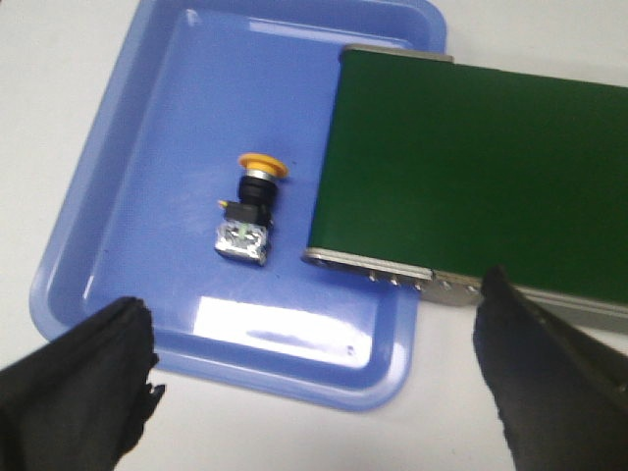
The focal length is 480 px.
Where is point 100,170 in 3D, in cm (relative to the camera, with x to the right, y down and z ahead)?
(-15.6, -3.3, 35.5)

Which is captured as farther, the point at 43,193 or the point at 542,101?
the point at 43,193

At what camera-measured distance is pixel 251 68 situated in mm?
407

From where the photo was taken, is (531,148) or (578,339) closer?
(578,339)

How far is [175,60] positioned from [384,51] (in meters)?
0.18

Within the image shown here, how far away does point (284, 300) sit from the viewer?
341 millimetres

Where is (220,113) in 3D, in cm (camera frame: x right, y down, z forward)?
(-7.7, -8.3, 39.4)

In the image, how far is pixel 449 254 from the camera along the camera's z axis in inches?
11.25

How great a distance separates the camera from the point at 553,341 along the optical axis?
85mm

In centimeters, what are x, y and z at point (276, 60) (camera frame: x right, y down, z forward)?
(-3.2, -13.1, 40.9)

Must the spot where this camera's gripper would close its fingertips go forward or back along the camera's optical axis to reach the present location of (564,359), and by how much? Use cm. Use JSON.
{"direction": "back", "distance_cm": 3.5}

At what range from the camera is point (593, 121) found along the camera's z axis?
31.4cm

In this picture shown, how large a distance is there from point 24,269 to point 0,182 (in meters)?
0.08

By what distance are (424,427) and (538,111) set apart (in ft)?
0.71

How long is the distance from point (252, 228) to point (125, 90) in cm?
15.4

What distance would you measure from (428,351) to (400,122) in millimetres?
155

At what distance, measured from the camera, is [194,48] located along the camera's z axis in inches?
16.37

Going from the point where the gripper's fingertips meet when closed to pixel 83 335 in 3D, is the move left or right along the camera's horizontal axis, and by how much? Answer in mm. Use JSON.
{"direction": "left", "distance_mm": 43}

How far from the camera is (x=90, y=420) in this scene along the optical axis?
0.09 m

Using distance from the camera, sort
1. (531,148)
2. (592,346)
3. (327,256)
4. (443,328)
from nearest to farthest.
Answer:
(592,346)
(327,256)
(531,148)
(443,328)

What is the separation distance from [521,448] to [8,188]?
1.312ft

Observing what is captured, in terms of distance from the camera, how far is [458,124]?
1.036 ft

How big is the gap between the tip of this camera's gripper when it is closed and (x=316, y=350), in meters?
0.22

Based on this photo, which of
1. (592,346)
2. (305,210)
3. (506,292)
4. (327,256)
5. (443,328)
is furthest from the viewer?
(305,210)

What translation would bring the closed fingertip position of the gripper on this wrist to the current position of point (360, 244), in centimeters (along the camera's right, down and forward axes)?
(2.8, -1.6, 17.2)

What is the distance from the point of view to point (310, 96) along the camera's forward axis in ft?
1.30

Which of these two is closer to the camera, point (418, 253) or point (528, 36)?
point (418, 253)
